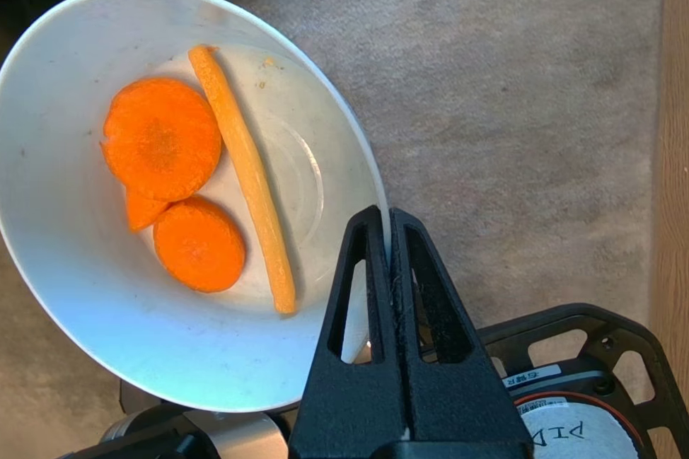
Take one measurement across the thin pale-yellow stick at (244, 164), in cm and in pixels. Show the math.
Physical size: about 9.3 cm
Opposite edges: (203, 45), (295, 310)
Apparent size = sqrt((295 - 203)^2 + (310 - 45)^2) = 281 px
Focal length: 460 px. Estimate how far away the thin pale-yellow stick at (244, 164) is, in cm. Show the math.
Depth = focal length * physical size / apparent size = 460 * 9.3 / 281 = 15.2 cm
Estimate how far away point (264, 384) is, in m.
0.152
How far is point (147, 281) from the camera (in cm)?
16.5
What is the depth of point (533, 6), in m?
0.658
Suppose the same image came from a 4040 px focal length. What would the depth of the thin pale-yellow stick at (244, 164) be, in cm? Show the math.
Depth = focal length * physical size / apparent size = 4040 * 9.3 / 281 = 133.7 cm
